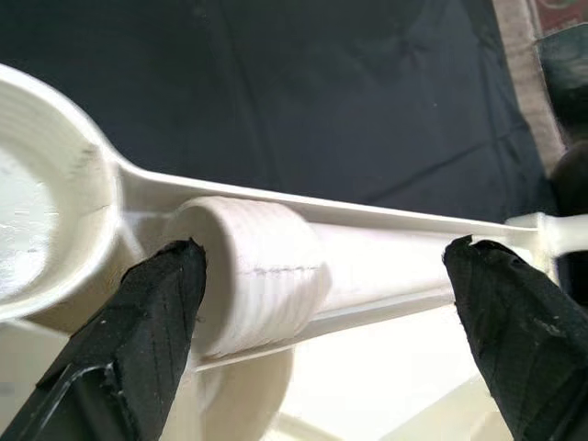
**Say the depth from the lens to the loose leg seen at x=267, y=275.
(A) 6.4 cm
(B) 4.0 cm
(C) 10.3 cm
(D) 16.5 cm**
(C)

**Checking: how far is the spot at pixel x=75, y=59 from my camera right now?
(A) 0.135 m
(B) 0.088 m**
(A)

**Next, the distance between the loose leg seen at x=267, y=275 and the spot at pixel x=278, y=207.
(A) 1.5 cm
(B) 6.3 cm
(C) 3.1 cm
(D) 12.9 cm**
(C)

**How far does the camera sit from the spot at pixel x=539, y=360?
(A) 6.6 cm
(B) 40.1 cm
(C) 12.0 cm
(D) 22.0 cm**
(A)

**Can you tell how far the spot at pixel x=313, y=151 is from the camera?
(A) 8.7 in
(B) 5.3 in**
(A)

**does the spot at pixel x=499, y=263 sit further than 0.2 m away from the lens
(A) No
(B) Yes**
(A)

